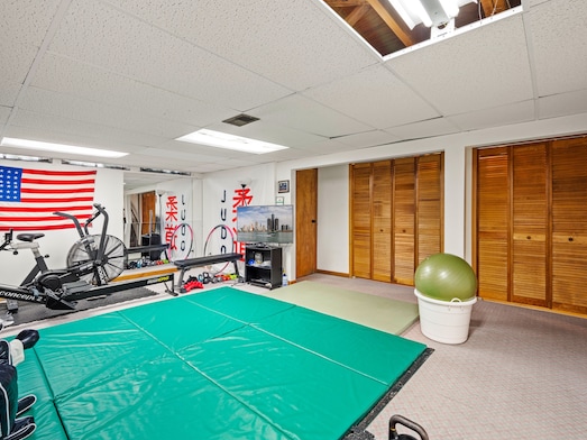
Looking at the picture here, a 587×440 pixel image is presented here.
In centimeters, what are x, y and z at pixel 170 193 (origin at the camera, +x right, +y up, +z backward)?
(-384, 84, -900)

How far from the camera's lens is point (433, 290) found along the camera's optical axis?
3043 mm

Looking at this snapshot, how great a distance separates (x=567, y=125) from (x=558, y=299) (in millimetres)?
2312

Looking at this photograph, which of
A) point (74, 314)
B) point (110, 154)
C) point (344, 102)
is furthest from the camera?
point (110, 154)

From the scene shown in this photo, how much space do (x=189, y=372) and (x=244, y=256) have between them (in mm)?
3780

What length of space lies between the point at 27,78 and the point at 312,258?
18.0 ft

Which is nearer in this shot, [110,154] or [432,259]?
[432,259]

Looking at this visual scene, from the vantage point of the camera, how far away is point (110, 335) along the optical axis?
3.27 meters

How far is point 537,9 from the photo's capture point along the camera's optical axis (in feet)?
4.60

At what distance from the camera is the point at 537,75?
2.15 meters

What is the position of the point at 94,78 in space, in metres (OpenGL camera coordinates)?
(-1.52, 1.10, -2.22)

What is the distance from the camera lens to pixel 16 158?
511 cm

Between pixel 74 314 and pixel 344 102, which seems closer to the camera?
pixel 344 102

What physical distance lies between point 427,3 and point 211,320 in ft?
12.2

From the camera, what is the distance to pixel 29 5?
1.44m

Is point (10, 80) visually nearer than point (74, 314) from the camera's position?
Yes

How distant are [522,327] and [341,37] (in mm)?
3855

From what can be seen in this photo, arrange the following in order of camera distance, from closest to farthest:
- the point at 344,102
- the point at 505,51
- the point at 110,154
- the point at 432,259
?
the point at 505,51 < the point at 344,102 < the point at 432,259 < the point at 110,154

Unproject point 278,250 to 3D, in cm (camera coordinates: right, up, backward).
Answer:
(-26, -60, -558)

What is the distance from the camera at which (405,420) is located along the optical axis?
3.25ft

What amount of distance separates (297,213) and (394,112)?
3.37 meters

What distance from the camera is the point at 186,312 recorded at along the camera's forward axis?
3.99 m

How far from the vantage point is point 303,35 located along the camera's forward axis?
64.9 inches
